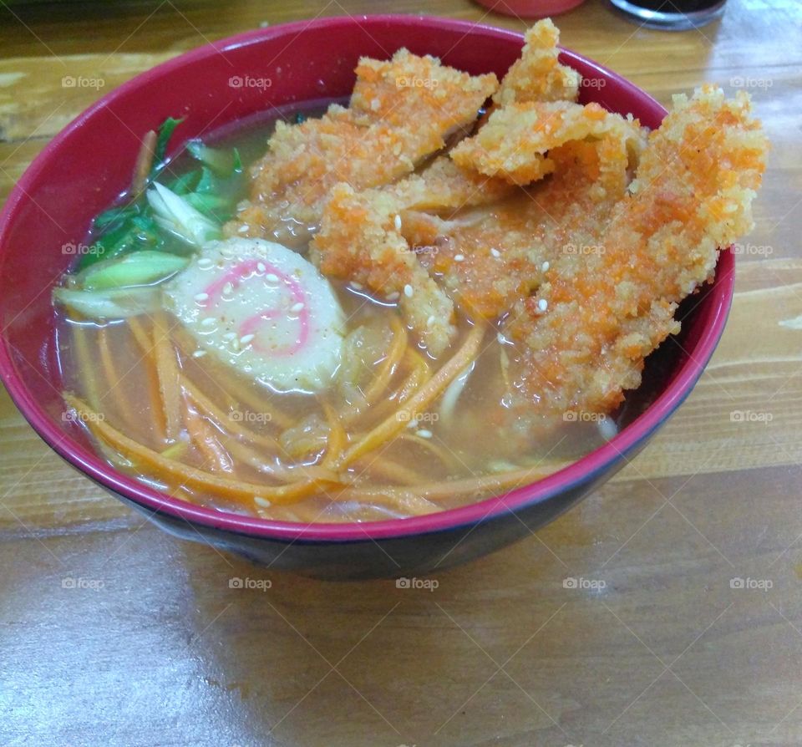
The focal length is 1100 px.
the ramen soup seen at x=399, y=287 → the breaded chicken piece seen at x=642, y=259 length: 6.6 centimetres
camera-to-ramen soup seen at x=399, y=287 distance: 29.5 centimetres
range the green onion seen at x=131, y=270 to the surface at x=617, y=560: 15.2 centimetres
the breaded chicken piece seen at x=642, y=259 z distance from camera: 26.6 centimetres
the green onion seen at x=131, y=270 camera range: 30.3 centimetres
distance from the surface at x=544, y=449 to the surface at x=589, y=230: 5.9 centimetres
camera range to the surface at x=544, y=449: 27.2 centimetres
